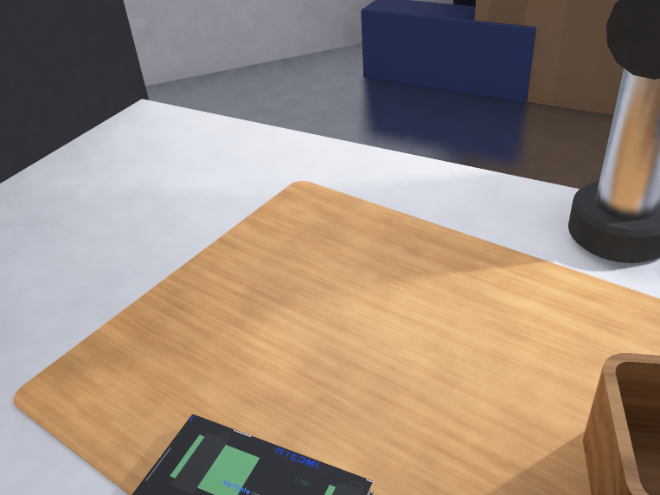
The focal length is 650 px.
- Now find how far the surface at [589, 189] is from the surface at [425, 271]. Answer in mm. Format: JSON
- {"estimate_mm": 173}
- Quick one: depth of the surface at [589, 189] in mm? Format: JSON
- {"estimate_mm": 593}
- Could you estimate how far the surface at [644, 407] is from the camera in mm? Format: JSON
- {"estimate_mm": 407}
- Quick sanity check: the surface at [425, 271] more than 1000 millimeters out from the camera? Format: JSON
- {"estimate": false}
- What's the 3D distance the surface at [176, 285] to the surface at [644, 407] in mm? Format: JSON
- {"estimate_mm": 382}
- What's the distance from my viewpoint to the surface at [68, 407] in mm? Format: JSON
- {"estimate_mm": 475}
- How far from the camera would you say the surface at [176, 285] is in mm? Format: JSON
- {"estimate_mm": 577}
- Which has the larger distance to the camera, the surface at [638, 343] or the surface at [268, 491]? Format: JSON
- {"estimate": "surface at [638, 343]"}
